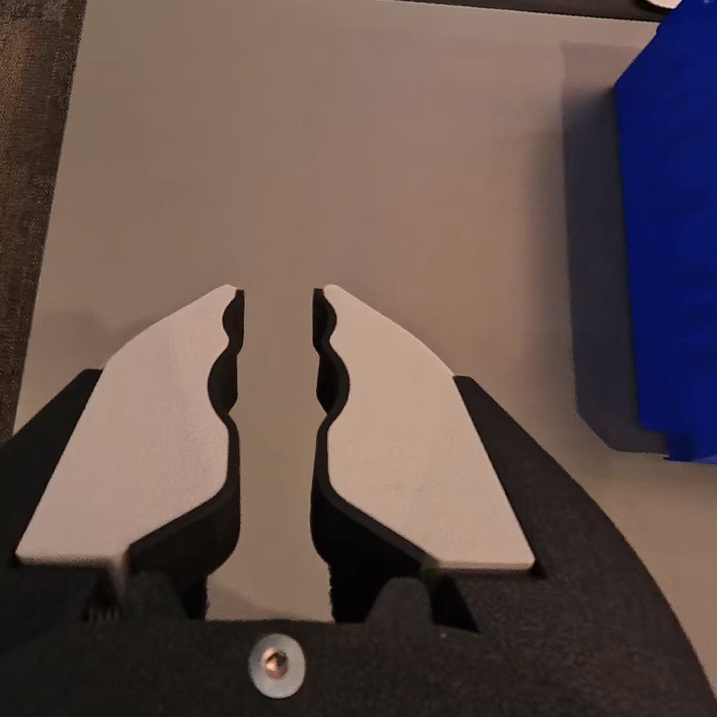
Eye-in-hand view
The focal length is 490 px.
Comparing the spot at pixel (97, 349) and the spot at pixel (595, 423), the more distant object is the spot at pixel (595, 423).
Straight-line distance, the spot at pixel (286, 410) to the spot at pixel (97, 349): 13.1 cm.
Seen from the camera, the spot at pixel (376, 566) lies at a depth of 7.3 cm.
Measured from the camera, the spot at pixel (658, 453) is 36.8 cm away.
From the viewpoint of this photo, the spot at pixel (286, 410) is 32.0 cm away.
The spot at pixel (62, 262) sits 30.1 cm from the camera.
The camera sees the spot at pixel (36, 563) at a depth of 5.8 cm.
